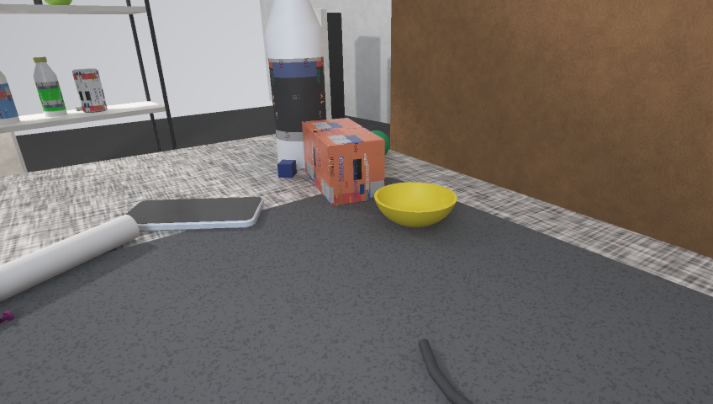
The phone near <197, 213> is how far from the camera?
~0.436 m
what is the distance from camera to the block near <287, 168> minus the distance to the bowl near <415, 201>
~0.107 m
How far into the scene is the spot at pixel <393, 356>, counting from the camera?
~0.250 m
